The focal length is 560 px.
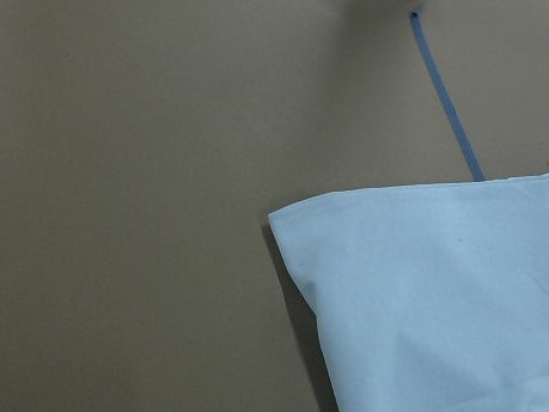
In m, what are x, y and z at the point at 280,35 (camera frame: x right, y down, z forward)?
(0.005, -0.129, 0.432)

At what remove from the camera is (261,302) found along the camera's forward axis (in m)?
0.315

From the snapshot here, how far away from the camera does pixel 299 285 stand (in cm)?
32.5

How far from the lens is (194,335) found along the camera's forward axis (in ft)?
0.971

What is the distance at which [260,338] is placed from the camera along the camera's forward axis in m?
0.304

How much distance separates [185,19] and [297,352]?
25.3 cm

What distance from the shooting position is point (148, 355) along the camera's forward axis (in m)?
0.285

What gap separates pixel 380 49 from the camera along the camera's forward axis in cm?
45.4

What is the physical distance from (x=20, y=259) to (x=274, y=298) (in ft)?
0.443

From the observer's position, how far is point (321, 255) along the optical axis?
334mm

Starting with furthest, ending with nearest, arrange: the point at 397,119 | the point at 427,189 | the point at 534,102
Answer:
the point at 534,102, the point at 397,119, the point at 427,189

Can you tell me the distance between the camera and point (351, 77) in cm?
42.9

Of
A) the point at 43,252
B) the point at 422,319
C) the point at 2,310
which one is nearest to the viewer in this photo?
the point at 2,310

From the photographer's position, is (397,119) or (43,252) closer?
(43,252)

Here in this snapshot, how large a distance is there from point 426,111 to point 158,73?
0.661 feet

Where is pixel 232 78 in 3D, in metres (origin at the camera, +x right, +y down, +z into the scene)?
(-0.029, -0.088, 0.397)

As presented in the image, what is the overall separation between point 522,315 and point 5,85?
352 millimetres

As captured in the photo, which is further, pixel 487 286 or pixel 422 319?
pixel 487 286

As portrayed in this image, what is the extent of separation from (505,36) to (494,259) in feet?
0.807

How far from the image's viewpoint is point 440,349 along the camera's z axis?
324 mm

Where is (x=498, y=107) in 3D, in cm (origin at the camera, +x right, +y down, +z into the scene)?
(18.6, -8.2, 45.7)

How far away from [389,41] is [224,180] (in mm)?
206

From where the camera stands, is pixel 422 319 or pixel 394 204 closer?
pixel 422 319
